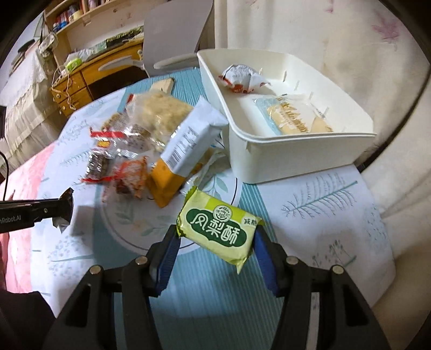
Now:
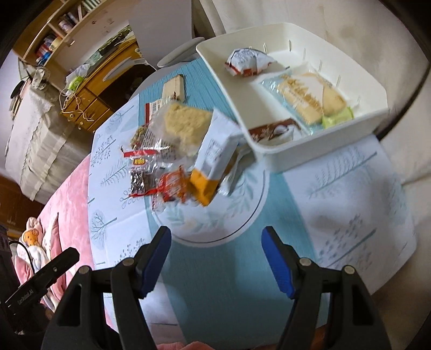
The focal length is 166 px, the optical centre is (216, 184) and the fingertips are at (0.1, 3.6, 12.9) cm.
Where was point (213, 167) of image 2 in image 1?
[182, 158]
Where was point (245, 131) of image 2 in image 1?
[230, 121]
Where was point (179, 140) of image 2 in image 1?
[152, 127]
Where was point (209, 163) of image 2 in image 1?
[179, 153]
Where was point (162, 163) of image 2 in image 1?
[126, 151]
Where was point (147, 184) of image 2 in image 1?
[104, 170]
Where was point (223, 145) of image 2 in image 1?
[201, 134]
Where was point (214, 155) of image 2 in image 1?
[186, 143]
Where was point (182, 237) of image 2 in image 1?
[127, 239]
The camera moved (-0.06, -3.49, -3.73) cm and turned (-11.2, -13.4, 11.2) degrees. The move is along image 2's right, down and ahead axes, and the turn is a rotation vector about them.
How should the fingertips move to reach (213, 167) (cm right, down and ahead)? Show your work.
Same point in image 1: (182, 158)
Lens distortion: small
Without the rotation = (182, 158) rotated by (11.2, 13.4, -11.2) degrees = (213, 128)
Parallax in y = 128 - 167 = -39 px
Pixels from centre = 128 - 184 = -56 px
Depth = (focal length * move down - pixels from centre * move ahead) / parallax = (166 * (-3.49) - (-56) * (-3.73)) / (-39) = (-579.34 - 208.88) / (-39) = -788.22 / (-39) = 20.2 cm
Right of the camera = (x - centre x) * depth / focal length = (213 - 216) * 20.2 / 166 = -0.4 cm
Down from the camera = (y - centre y) * depth / focal length = (167 - 184) * 20.2 / 166 = -2.1 cm
Offset = (right, down, depth) - fingertips = (-0.4, -2.1, 20.2) - (0.1, 3.6, 12.9) = (-0.5, -5.7, 7.3) cm
Between the fingers? no
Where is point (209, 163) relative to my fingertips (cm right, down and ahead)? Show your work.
Same point in image 1: (179, 153)
Lens distortion: small
Without the rotation = (179, 153) rotated by (11.2, 13.4, -11.2) degrees = (209, 124)
Parallax in y = 124 - 163 = -39 px
Pixels from centre = 124 - 184 = -60 px
Depth = (focal length * move down - pixels from centre * move ahead) / parallax = (166 * (-3.49) - (-60) * (-3.73)) / (-39) = (-579.34 - 223.8) / (-39) = -803.14 / (-39) = 20.6 cm
Right of the camera = (x - centre x) * depth / focal length = (209 - 216) * 20.6 / 166 = -0.9 cm
Down from the camera = (y - centre y) * depth / focal length = (163 - 184) * 20.6 / 166 = -2.6 cm
Offset = (right, down, depth) - fingertips = (-0.9, -2.6, 20.6) - (0.1, 3.6, 12.9) = (-1.0, -6.2, 7.7) cm
Between the fingers? no
